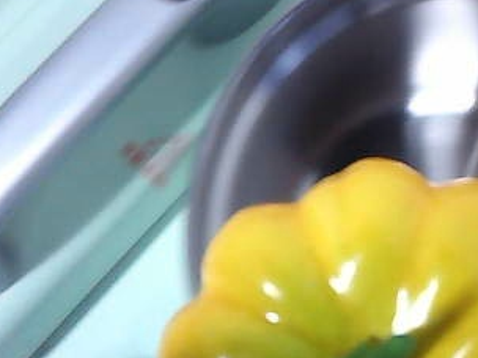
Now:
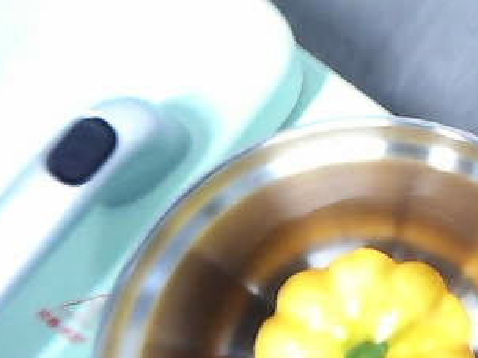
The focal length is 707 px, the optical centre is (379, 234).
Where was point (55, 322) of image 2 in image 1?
[139, 159]
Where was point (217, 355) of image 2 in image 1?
hidden
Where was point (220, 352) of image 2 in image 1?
hidden
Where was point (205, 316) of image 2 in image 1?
[293, 158]
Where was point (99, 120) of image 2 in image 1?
out of view
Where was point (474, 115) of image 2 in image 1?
out of view
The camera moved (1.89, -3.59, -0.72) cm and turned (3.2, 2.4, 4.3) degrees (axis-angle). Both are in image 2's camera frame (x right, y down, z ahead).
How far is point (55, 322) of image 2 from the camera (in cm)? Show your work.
In image 1: (139, 159)
Lens distortion: small
With the camera's turn undone = (139, 159) rotated by (-3.2, -2.4, -4.3) degrees = (103, 217)
Shift in y = 217 - 322 = -105 px
Pixels from centre = 217 - 234 = -17 px
Depth = (focal length × move down - pixels from centre × move ahead) / shift = (707 × (-3.59) - (-17) × (-0.72)) / (-105) = (-2538.13 - 12.24) / (-105) = -2550.37 / (-105) = 24.3 cm
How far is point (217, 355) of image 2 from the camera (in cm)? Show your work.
In image 1: hidden, so can't triangulate
Estimated depth ≈ 24.4 cm
